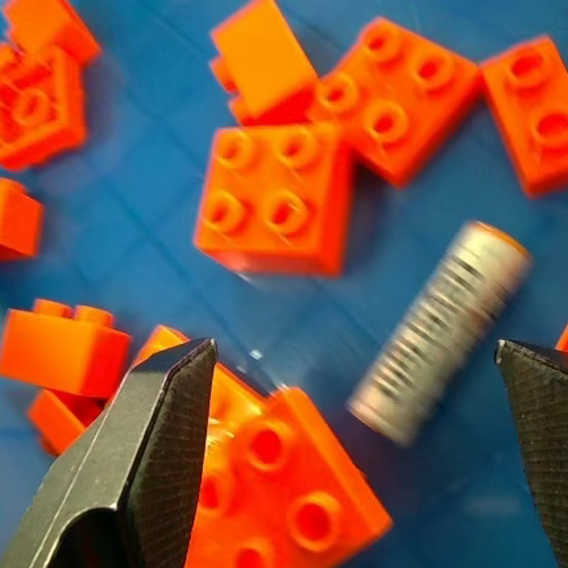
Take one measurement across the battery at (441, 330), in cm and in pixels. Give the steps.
Real size ≈ 5.1 cm
Endpoints: (376, 429), (505, 233)
Size in the image = √((505 − 376)² + (429 − 233)²) = 235 px
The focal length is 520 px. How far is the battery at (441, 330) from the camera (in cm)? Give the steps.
Depth = focal length × real size / size in the image = 520 × 5.1 / 235 = 11.3 cm
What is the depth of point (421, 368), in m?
0.11
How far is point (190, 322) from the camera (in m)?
0.15
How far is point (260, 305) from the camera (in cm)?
13.9
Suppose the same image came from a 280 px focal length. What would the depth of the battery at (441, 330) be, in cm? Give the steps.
Depth = focal length × real size / size in the image = 280 × 5.1 / 235 = 6.1 cm
